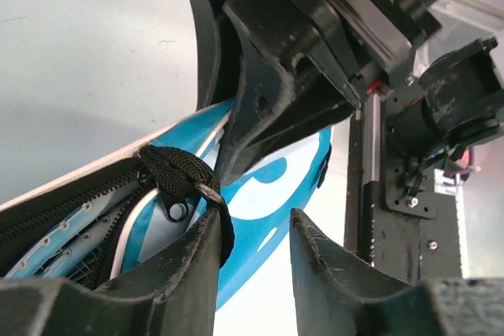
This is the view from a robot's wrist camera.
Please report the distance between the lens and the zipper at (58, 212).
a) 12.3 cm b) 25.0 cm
a
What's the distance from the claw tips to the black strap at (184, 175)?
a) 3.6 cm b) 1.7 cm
a
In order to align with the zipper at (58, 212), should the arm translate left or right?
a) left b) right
a
